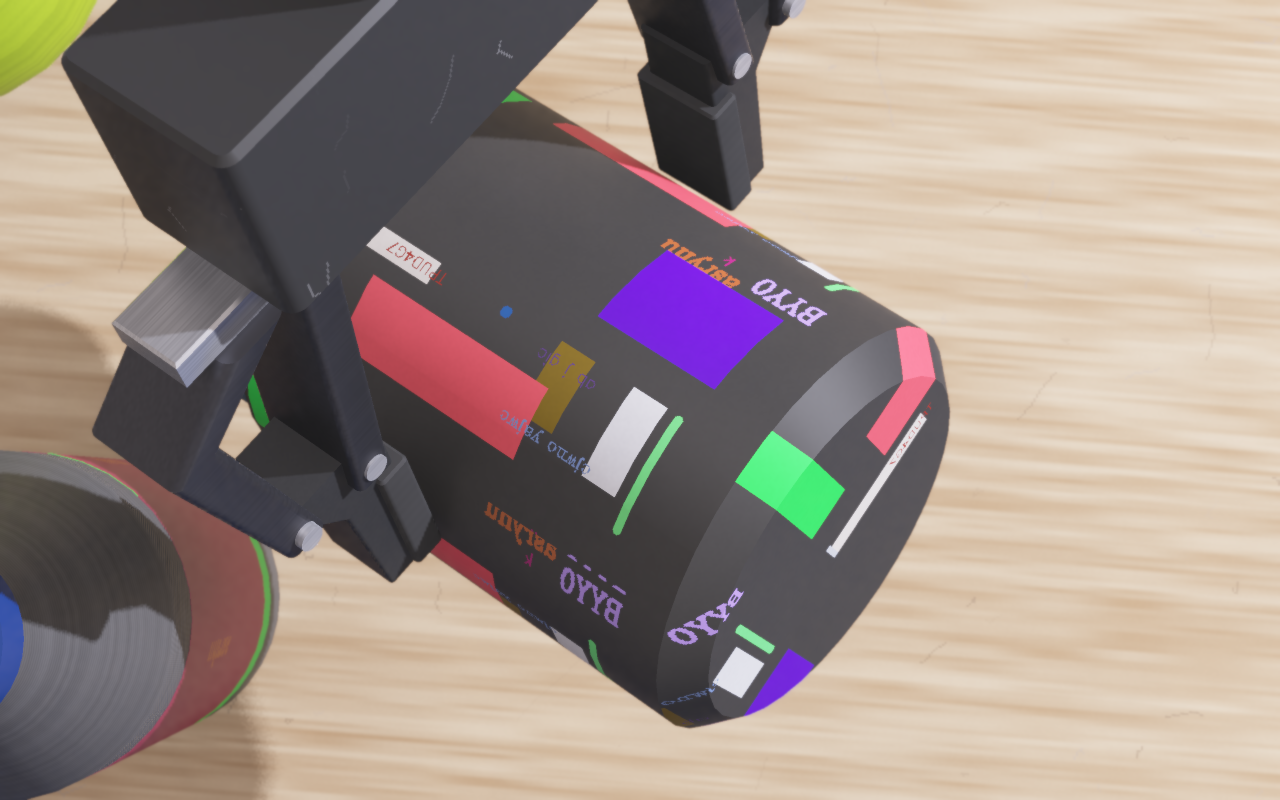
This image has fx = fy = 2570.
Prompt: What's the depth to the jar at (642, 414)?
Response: 40.6 cm, roughly.

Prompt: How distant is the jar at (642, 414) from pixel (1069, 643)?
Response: That's roughly 19.0 cm.

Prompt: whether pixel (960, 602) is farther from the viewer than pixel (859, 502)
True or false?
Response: True.

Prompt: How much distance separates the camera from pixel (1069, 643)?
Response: The camera is 56.4 cm from pixel (1069, 643).

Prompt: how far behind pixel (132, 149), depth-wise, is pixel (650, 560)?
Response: Pixel (650, 560) is farther by 6.7 cm.

